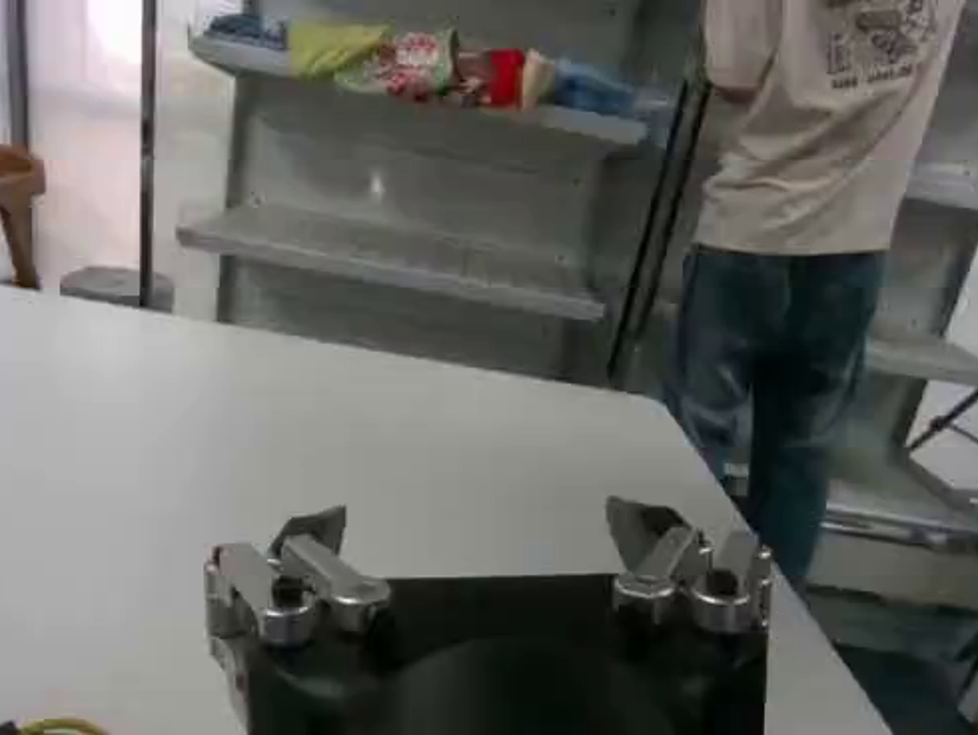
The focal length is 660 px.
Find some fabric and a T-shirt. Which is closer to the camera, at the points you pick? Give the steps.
Fabric: at (775, 310), depth ≈ 114.9 cm
T-shirt: at (839, 60), depth ≈ 100.6 cm
Compare the depths: 100.6 < 114.9
Answer: T-shirt
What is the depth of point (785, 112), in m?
1.05
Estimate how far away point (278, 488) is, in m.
0.43
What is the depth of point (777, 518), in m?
1.28
